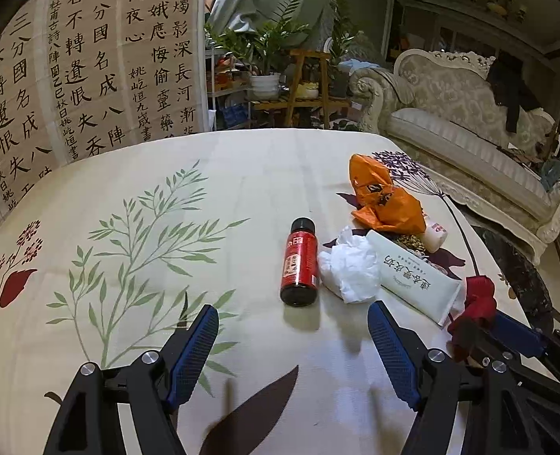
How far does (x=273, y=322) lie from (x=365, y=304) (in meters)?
0.065

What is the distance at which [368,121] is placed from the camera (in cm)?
143.6

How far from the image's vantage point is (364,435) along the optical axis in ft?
0.291

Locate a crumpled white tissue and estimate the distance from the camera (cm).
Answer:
(348, 268), 13.7 cm

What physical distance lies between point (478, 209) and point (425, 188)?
1.414 m

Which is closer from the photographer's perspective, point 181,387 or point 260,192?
point 181,387

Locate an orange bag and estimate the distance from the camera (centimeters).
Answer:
(388, 201), 18.3 centimeters

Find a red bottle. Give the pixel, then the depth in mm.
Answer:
(301, 263), 154 mm

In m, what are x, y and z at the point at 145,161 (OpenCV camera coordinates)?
(-0.205, -0.104, 0.317)

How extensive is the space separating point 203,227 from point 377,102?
154.3cm

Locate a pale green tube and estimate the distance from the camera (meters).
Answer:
(411,280), 0.154 meters

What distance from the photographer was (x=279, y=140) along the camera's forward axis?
1.173ft

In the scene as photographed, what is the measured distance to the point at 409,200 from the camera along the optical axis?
0.568 ft

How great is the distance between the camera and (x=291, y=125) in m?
1.259

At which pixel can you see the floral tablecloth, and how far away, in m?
[210, 187], 0.259 m

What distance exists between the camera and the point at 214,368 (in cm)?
12.0

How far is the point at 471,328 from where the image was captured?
10.1 cm

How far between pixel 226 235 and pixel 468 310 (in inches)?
7.68

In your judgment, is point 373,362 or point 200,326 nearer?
point 200,326

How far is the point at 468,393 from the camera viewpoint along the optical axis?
0.161ft

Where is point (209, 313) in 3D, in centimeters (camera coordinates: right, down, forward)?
(-3.4, 4.0, 10.5)

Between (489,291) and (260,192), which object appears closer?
(489,291)
